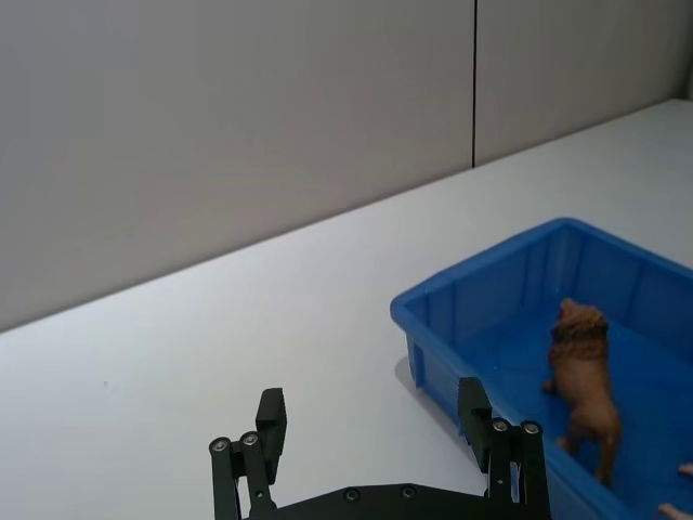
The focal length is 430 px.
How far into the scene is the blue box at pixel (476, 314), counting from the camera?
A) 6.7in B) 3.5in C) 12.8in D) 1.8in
C)
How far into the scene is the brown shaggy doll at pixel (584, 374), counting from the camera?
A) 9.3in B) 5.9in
A)
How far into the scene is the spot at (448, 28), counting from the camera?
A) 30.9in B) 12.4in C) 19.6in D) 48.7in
C)
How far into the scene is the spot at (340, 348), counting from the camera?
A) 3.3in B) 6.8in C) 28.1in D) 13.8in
D)
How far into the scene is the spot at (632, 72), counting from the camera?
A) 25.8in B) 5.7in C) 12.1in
A)
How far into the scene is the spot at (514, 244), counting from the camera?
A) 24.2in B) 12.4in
B)
